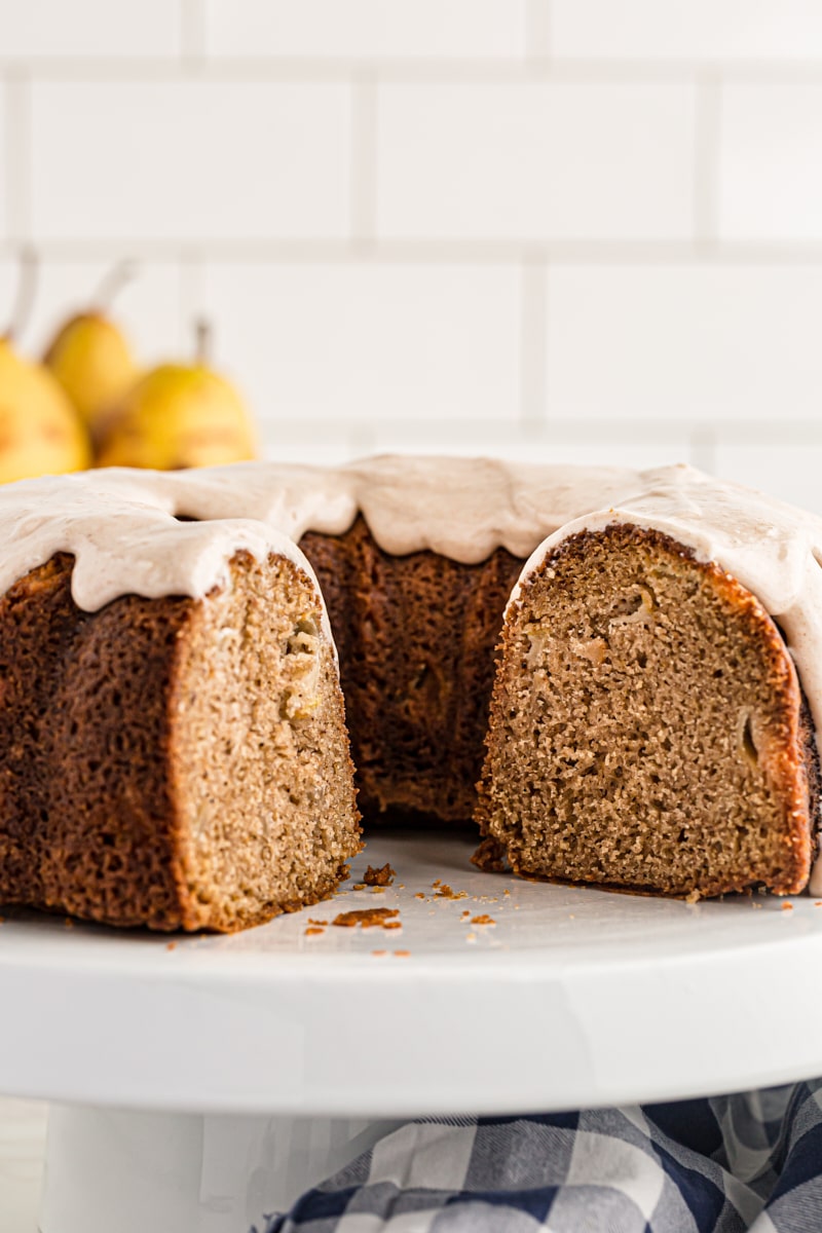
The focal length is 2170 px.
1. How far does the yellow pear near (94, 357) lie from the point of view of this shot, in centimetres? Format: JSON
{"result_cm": 88.7}
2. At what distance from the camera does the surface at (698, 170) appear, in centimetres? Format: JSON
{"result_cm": 96.5}
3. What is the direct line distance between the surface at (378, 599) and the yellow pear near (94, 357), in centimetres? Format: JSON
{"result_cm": 27.0}
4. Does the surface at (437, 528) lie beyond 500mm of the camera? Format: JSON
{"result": true}
